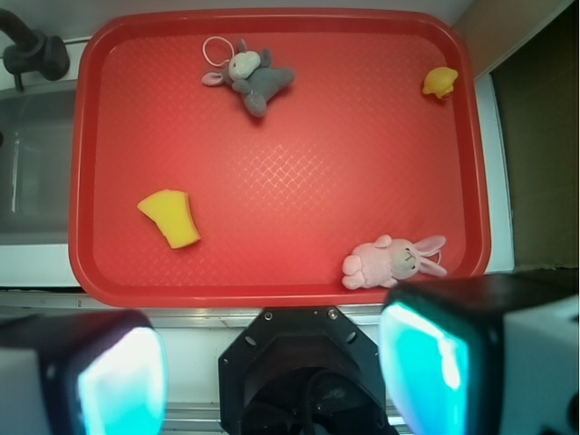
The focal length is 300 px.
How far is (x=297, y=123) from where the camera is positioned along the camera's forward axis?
0.302 metres

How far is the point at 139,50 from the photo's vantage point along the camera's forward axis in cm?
30.5

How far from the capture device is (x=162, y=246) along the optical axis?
0.950ft

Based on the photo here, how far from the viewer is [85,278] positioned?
27.3cm

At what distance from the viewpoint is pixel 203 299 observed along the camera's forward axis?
274 millimetres

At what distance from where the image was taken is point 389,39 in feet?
1.021

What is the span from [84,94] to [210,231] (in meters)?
0.189

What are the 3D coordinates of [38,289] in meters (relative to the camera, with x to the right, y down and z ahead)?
(-0.241, 0.069, 0.287)

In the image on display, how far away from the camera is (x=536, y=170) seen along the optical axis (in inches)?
10.83

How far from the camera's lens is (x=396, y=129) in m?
0.303

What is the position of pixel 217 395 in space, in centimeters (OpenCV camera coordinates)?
(-5.5, 16.7, 28.0)

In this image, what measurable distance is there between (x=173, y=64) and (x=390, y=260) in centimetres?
29.0

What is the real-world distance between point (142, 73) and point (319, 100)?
0.186m

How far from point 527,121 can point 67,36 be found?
0.497m

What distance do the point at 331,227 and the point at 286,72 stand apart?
0.508ft

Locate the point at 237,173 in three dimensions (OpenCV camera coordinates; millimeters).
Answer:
(-37, -48, 296)

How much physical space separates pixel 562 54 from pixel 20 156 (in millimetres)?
537

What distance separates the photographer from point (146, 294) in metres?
0.278
